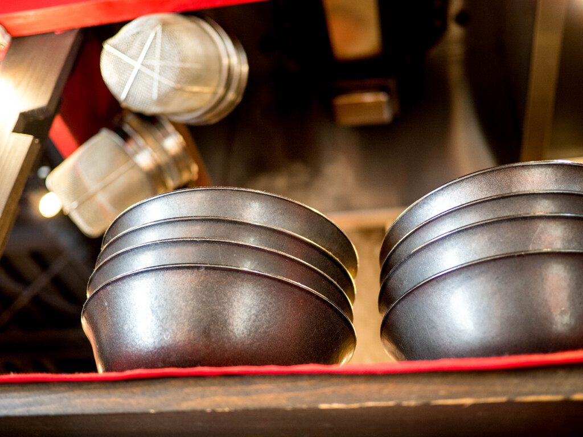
**Question:** Is it the metal mesh strainer seen at column 174, row 67 or the stack of dark bowls seen at column 221, row 283 that's farther from the camera?
**Answer:** metal mesh strainer

**Question:** how far away is the metal rim of strainer seen at column 230, row 87 from the camera in this shot
Answer in metres. Just the number.
**Answer:** 0.863

**Question:** Estimate the camera's range to the surface at column 493, row 7. Answer in metres. Just the number.
**Answer:** 0.946

**Question:** The surface at column 430, row 174 is it farther from camera than the surface at column 16, row 137? Answer yes or no.
**Answer:** Yes.

**Question:** How far away from the viewer does the surface at column 159, row 333 sit, in metres? Just the number.
**Answer:** 0.571

**Question:** How far apart, point to point, are the metal rim of strainer seen at column 230, row 87 and the surface at column 493, row 7, in metres? Just the number.
**Answer:** 0.346

**Question:** Let me check the distance from the metal mesh strainer seen at column 174, row 67 to the stack of dark bowls seen at column 221, row 283. Answer in metres. Just the number.
**Answer:** 0.286

**Question:** From the surface at column 159, row 333, how far is the surface at column 16, row 137, in metres? Just the number.
**Answer:** 0.278

